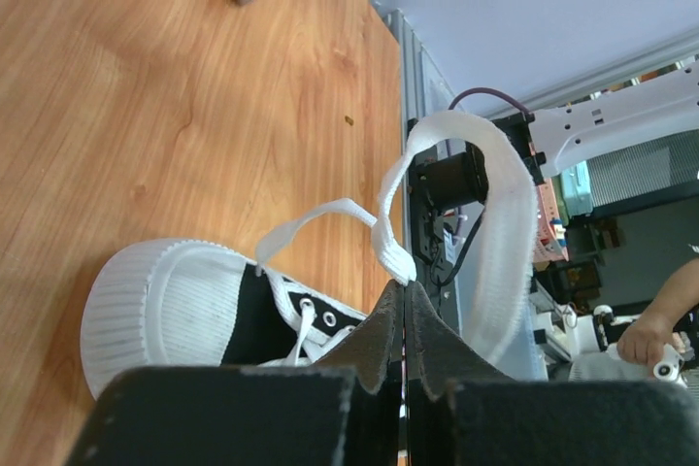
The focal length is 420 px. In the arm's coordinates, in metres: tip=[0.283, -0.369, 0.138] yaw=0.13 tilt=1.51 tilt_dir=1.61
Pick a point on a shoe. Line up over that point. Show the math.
Shoe: at (184, 308)
Going straight down, the gripper lands at: (241, 331)
Gap right in the image: about -0.029 m
Gap up in the image: about 0.001 m
Image right, in the arm's axes = (cos(yaw), sin(yaw)) = (cos(0.13), sin(0.13)) = (0.992, 0.130)
Image up, in the arm's axes = (-sin(yaw), cos(yaw)) = (-0.130, 0.992)
Move = gap right * image right + gap up * image up = -0.029 * (0.992, 0.130) + 0.001 * (-0.130, 0.992) = (-0.029, -0.003) m
Target = tip + move = (0.283, -0.369) + (-0.029, -0.003) = (0.254, -0.372) m
Distance to move = sqrt((-0.029)^2 + (-0.003)^2) = 0.029 m
Lined up before moving (within 0.02 m)? 0.029 >= 0.02, so no
